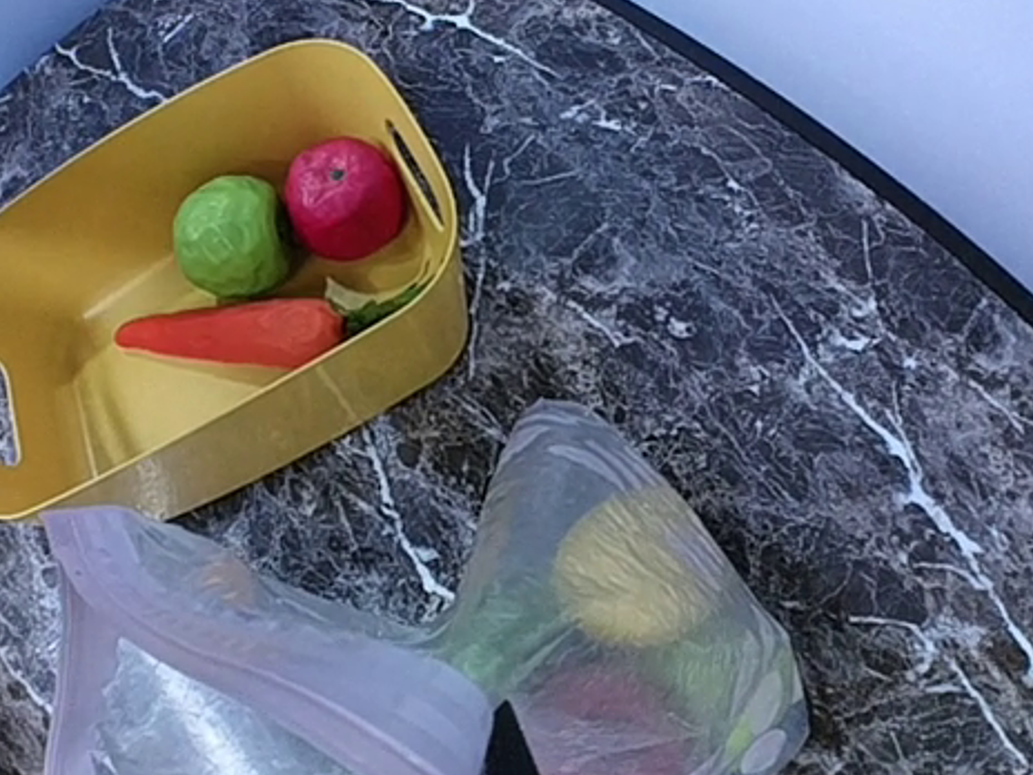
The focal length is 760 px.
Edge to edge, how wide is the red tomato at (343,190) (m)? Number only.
0.068
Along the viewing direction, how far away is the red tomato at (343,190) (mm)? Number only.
435
